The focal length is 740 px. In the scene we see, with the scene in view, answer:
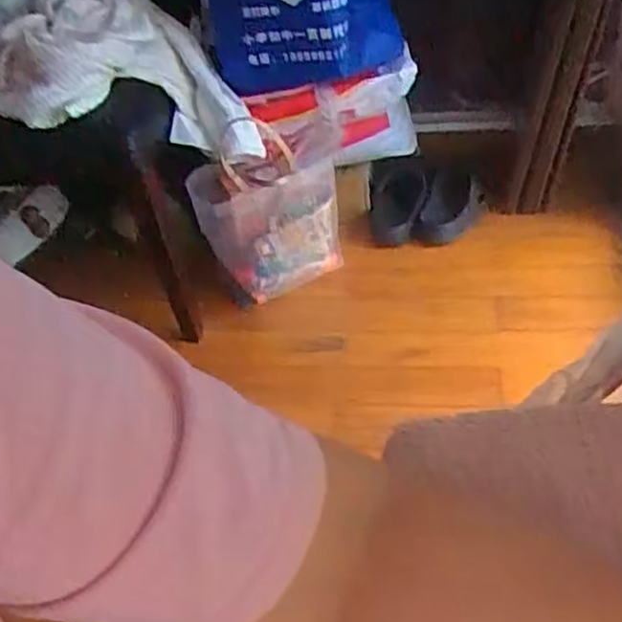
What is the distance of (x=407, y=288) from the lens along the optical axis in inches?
58.59

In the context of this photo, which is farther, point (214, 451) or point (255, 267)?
point (255, 267)

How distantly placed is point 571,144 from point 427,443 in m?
1.504

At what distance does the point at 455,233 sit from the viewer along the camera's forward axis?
153.1 centimetres

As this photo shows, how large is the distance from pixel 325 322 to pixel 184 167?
0.436m

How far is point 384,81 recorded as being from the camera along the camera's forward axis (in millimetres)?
1287

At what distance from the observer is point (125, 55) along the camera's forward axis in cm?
126.3

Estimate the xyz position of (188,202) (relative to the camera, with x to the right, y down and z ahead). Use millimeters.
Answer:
(-230, -205, 1408)

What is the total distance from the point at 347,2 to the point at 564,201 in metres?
0.872

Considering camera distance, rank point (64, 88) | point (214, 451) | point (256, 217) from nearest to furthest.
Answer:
point (214, 451)
point (64, 88)
point (256, 217)

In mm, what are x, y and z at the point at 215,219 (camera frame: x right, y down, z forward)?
(-178, -172, 1399)

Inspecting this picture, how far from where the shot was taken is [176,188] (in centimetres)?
140.2

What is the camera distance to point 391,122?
1.459 metres

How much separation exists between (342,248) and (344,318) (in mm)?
151

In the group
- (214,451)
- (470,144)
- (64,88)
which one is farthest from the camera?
(470,144)

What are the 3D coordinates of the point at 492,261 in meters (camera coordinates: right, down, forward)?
(0.373, -0.102, 1.514)

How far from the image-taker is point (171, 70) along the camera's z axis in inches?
51.34

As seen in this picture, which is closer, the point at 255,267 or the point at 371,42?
the point at 371,42

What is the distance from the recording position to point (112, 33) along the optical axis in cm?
121.3

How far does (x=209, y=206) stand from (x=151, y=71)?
0.252 m

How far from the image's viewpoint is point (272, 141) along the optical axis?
1317 millimetres

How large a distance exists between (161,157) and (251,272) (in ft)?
0.937

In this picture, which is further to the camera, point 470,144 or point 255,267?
point 470,144
